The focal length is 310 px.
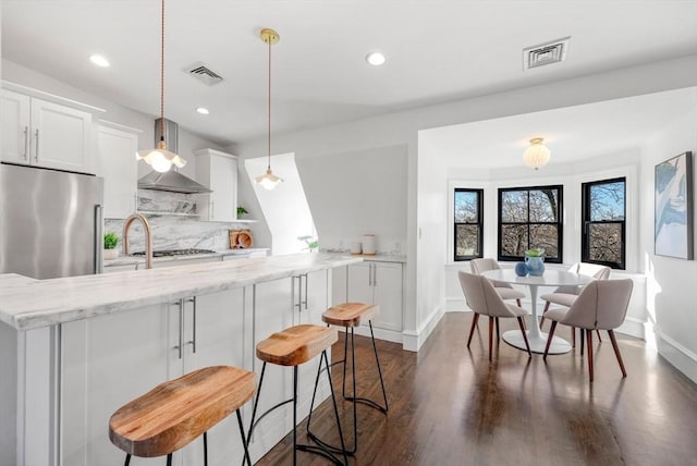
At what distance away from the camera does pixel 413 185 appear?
330 centimetres

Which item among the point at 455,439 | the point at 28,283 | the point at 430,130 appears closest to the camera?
the point at 28,283

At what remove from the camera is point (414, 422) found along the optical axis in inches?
79.8

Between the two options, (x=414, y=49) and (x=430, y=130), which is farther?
(x=430, y=130)

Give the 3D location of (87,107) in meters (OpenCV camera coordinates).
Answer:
(-2.57, -1.24, 3.04)

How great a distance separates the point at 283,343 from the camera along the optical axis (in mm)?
1471

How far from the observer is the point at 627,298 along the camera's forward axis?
2.64m

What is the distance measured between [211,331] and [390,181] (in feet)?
8.59

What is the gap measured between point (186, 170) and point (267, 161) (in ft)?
3.84

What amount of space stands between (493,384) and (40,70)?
520 cm

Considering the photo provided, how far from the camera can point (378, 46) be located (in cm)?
232

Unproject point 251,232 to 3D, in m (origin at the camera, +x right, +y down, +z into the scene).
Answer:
(-1.66, -0.01, 5.26)

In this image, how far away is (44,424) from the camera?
94 centimetres

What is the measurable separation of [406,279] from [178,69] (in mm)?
3053

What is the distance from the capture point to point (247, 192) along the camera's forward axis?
497cm

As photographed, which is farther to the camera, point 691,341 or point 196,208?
point 196,208

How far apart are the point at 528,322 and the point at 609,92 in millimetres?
2911

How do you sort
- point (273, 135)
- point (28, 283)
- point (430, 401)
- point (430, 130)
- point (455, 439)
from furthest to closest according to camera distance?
point (273, 135), point (430, 130), point (430, 401), point (455, 439), point (28, 283)

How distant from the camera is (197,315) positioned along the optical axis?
139cm

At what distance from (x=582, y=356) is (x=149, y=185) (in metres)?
5.09

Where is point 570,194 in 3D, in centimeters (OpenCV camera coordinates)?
(324, -56, 450)

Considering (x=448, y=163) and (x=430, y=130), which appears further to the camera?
(x=448, y=163)

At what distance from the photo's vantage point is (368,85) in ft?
9.49
